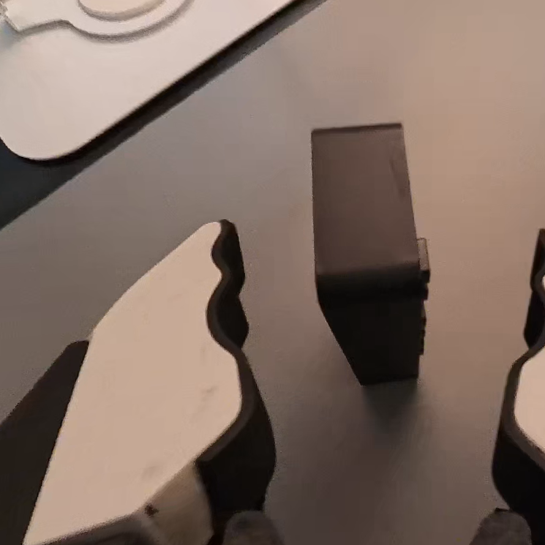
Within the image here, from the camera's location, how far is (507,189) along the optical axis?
21.6 centimetres

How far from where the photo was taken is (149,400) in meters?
0.084

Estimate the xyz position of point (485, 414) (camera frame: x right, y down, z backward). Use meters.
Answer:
(0.085, 0.056, -0.183)

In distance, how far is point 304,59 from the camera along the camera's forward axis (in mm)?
283

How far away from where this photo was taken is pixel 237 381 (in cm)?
8.3

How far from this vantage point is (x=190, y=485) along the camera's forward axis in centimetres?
7.0

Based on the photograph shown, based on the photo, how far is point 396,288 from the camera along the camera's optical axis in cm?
10.8

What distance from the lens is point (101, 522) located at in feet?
0.225

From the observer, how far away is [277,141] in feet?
0.869

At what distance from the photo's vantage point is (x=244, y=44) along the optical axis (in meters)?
0.301
